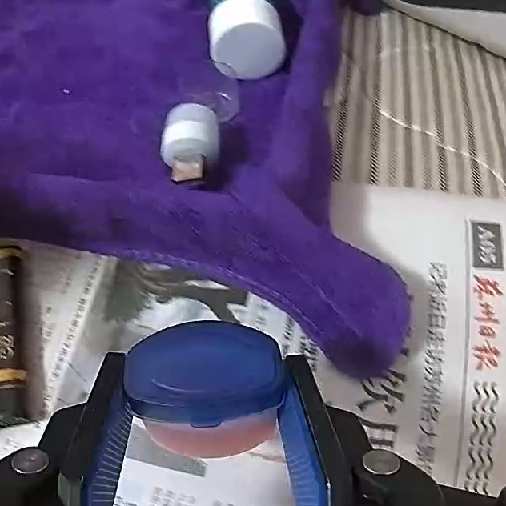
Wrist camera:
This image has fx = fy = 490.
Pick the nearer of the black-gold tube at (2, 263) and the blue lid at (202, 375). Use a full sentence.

Comparing how far the black-gold tube at (2, 263) and the blue lid at (202, 375) are from the camera, the nearer is the blue lid.

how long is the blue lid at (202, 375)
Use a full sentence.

The maximum extent of the blue lid at (202, 375) is roughly 3.6cm.

